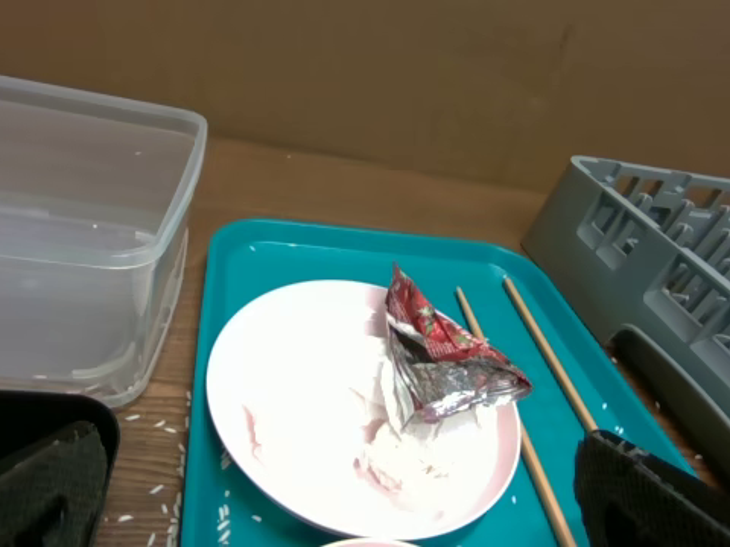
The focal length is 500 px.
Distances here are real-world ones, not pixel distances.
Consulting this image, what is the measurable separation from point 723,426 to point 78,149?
18.98 inches

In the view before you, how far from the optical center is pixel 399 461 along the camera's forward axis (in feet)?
0.859

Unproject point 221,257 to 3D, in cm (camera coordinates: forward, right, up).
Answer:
(38.3, -11.3, 1.3)

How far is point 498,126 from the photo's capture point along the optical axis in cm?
62.0

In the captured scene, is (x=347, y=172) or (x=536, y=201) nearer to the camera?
(x=347, y=172)

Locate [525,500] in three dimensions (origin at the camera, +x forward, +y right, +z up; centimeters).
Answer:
(28.1, 9.0, -12.8)

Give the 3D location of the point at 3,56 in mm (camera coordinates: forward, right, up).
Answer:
(503, -384, 231)

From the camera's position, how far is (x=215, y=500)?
0.235 metres

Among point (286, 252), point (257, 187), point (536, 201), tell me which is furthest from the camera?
point (536, 201)

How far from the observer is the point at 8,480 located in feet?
0.218

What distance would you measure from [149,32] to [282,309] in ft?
1.216

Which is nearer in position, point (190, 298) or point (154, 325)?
point (154, 325)

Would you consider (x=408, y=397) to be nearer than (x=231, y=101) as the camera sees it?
Yes

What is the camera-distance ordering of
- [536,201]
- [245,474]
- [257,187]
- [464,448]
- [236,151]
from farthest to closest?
[536,201]
[236,151]
[257,187]
[464,448]
[245,474]

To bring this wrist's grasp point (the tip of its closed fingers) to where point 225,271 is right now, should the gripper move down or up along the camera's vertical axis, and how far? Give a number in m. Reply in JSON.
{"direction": "up", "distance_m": 0.036}

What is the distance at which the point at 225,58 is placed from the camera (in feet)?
1.747

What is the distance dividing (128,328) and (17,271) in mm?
57

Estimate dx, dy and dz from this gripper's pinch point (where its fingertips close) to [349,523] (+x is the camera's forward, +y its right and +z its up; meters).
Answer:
(0.139, -0.002, -0.085)

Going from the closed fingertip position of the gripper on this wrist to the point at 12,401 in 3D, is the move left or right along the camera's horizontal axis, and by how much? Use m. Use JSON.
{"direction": "left", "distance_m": 0.150}

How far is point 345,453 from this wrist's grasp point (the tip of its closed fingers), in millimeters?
190

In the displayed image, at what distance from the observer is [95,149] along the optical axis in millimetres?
345

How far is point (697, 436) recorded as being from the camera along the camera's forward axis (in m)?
0.360

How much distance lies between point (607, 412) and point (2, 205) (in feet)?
1.560

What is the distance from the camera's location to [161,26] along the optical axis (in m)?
0.506

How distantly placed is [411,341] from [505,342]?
13.4 cm

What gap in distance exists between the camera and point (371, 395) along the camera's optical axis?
1.014ft

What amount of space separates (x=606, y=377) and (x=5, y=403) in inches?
14.91
